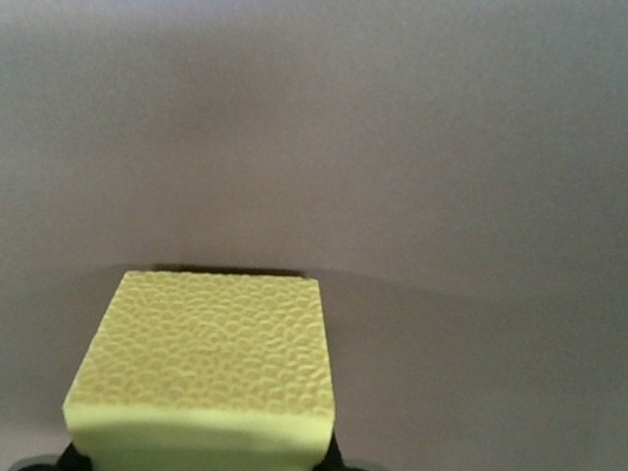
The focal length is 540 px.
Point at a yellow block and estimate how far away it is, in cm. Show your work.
Position in the image: (199, 404)
Edge pixels: (66, 421), (333, 421)
Size in pixels = 333 - 66 = 267 px
Physical size ≈ 5.7 cm
Distance from the camera = focal length · physical size / size in pixels = 540 · 5.7 / 267 = 11.5 cm
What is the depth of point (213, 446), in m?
0.117
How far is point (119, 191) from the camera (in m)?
0.160
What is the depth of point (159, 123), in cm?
15.0
